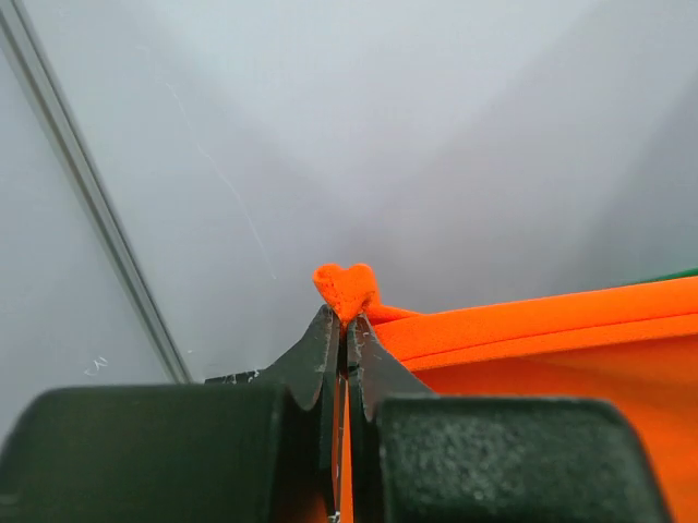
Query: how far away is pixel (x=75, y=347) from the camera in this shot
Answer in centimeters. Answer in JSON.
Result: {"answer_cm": 54.2}
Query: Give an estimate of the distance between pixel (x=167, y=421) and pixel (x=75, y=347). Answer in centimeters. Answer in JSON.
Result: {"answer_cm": 61.9}
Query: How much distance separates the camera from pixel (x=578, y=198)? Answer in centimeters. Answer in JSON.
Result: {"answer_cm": 79.0}
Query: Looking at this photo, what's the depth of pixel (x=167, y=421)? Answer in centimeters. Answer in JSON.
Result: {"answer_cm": 3.2}
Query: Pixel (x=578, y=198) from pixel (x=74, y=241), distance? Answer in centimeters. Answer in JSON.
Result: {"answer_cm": 83.8}
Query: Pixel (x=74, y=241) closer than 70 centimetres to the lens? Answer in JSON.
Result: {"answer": true}
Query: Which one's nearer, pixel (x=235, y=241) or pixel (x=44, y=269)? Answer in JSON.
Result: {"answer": "pixel (x=44, y=269)"}
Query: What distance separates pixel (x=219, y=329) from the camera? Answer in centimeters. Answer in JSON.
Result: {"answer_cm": 83.1}
